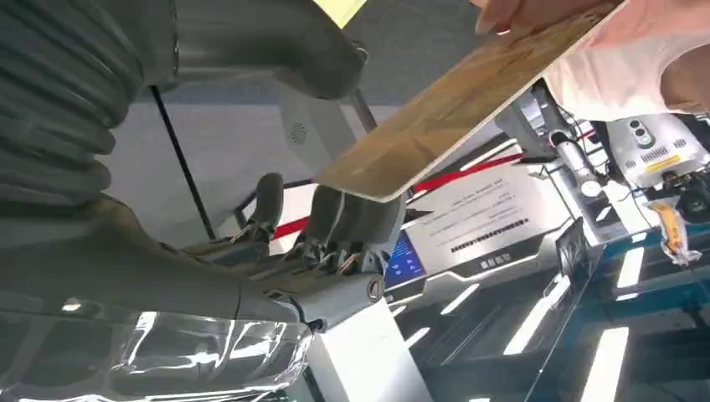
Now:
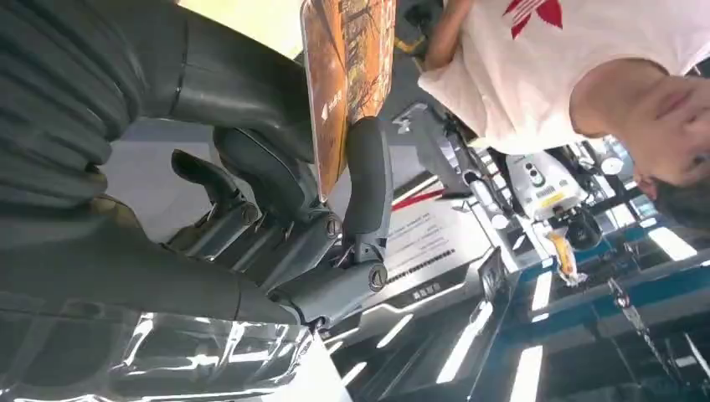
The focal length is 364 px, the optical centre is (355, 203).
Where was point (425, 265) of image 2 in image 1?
[495, 235]
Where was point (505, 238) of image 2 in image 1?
[586, 208]
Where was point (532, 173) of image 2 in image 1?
[639, 133]
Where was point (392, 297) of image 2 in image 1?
[458, 265]
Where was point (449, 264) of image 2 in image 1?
[521, 234]
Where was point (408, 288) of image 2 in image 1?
[475, 257]
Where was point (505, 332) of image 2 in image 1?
[583, 309]
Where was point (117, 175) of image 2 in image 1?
[197, 138]
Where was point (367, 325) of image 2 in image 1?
[432, 291]
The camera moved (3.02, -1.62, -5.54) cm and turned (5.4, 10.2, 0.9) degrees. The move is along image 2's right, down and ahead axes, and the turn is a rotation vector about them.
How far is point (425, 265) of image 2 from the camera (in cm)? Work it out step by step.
Same point in image 1: (495, 235)
Lens distortion: small
Corrected for the turn = (495, 235) rotated by (-5.4, -10.2, -0.9) degrees = (427, 266)
Parallax in x = 427 - 425 = 2 px, too small to triangulate
Depth by eye ~ 748.6 cm
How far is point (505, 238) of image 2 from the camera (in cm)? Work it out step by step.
Same point in image 1: (586, 208)
Lens distortion: small
Corrected for the turn = (586, 208) rotated by (-5.4, -10.2, -0.9) degrees = (505, 238)
Parallax in x = 505 - 505 = 0 px, too small to triangulate
Depth by eye ~ 719.9 cm
